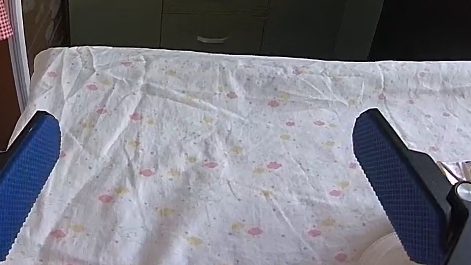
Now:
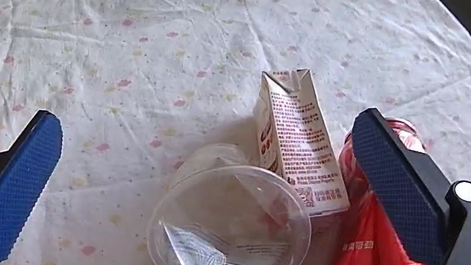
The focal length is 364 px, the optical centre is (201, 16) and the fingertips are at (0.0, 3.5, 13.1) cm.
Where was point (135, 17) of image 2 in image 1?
[282, 99]
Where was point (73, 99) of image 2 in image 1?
[217, 175]
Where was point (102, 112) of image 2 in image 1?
[252, 193]
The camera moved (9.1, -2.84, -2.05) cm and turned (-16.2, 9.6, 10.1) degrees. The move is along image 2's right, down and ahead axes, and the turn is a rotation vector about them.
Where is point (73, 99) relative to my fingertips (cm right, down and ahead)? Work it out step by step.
In image 1: (217, 175)
Lens distortion: too large to triangulate
Estimated depth ≈ 28.9 cm
Right of the camera ≈ -10.9 cm
Down from the camera ≈ 7.1 cm
Offset = (right, down, depth) - fingertips = (-10.9, 7.1, 28.9) - (0.0, 3.5, 13.1) = (-10.9, 3.6, 15.8) cm
Is that point where the fingertips would close? no
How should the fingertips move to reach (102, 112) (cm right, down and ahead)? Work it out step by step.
In image 1: (252, 193)
Lens distortion: too large to triangulate
Estimated depth ≈ 28.2 cm
Right of the camera ≈ -8.1 cm
Down from the camera ≈ 7.8 cm
Offset = (right, down, depth) - fingertips = (-8.1, 7.8, 28.2) - (0.0, 3.5, 13.1) = (-8.1, 4.3, 15.1) cm
Is that point where the fingertips would close? no
